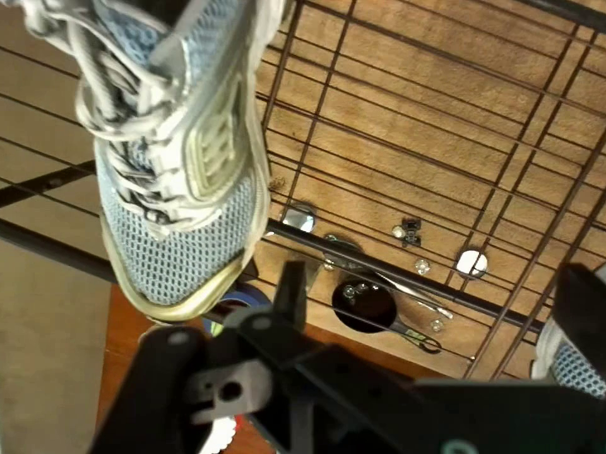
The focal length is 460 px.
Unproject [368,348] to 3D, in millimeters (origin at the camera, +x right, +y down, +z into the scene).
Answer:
(100, 184, 695)

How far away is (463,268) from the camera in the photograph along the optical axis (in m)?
0.601

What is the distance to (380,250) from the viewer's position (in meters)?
0.623

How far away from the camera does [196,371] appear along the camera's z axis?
0.104m

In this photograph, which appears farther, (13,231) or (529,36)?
(529,36)

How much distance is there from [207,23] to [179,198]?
0.084m

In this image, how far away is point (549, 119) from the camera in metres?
0.510

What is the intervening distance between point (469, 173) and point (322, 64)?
0.732 feet

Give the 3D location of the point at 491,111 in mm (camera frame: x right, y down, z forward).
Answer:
(221, -135, 527)

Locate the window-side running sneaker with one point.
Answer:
(180, 170)

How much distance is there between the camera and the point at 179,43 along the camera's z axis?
0.586 ft

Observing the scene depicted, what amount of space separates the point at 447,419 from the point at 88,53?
180 mm

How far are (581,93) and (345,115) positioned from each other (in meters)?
0.268

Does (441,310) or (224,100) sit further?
(441,310)

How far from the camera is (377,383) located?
0.086 m

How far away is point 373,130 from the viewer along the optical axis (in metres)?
0.569

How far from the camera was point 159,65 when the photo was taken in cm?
17.9

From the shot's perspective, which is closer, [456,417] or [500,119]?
[456,417]
